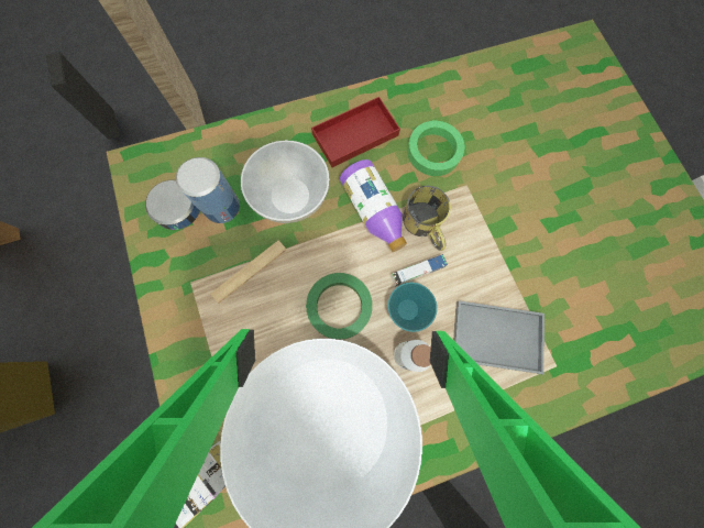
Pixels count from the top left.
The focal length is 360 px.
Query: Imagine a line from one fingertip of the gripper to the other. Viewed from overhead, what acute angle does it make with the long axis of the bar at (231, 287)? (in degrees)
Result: 41
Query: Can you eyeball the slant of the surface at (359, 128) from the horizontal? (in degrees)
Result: 0
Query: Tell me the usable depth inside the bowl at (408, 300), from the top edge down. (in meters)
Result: 0.04
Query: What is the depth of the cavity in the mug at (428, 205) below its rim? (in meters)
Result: 0.06
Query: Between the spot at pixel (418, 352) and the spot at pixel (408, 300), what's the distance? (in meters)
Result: 0.15
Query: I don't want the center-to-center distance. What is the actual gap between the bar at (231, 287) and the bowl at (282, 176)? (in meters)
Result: 0.03
